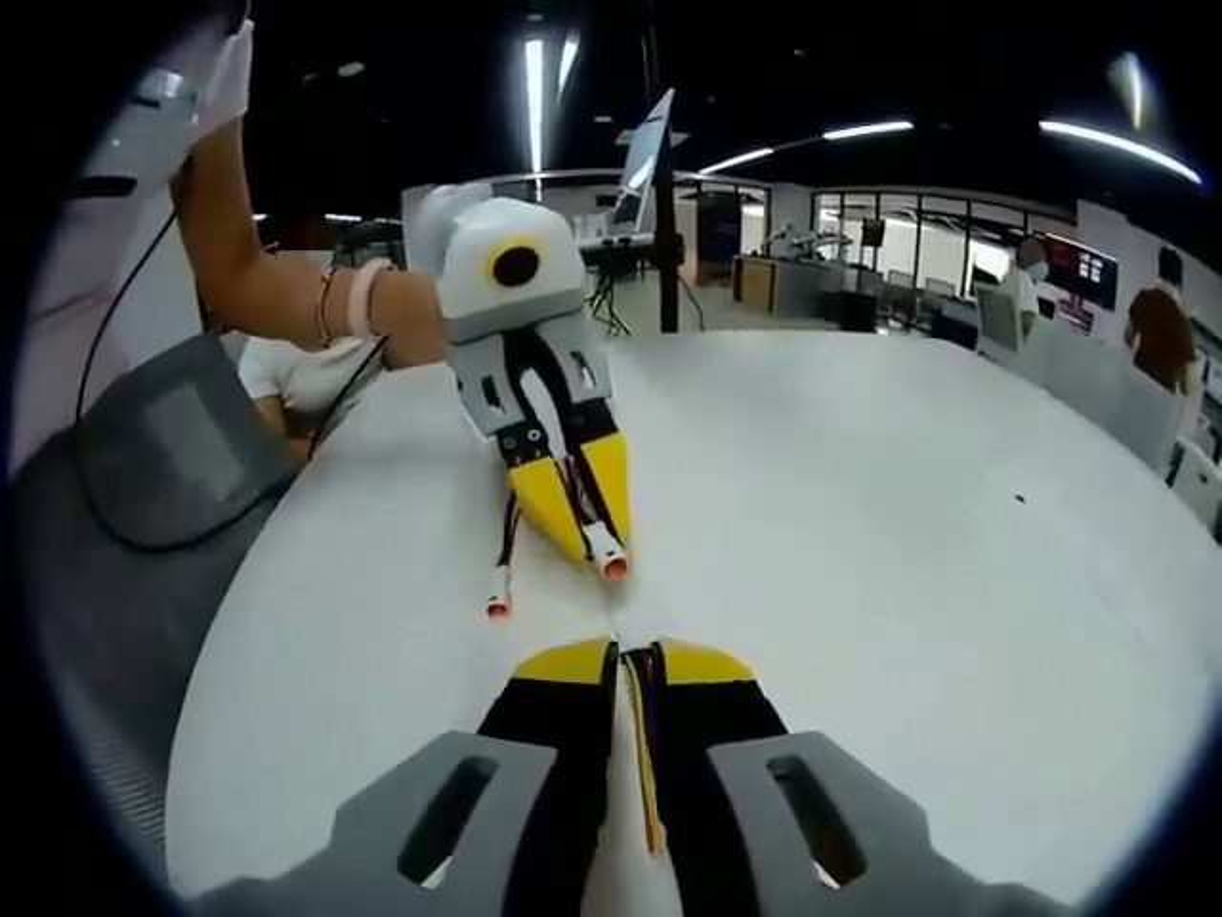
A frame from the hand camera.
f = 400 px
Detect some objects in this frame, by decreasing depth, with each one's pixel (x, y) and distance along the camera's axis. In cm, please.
1. computer monitor: [873, 230], 339.4 cm
2. computer monitor: [634, 184], 54.0 cm

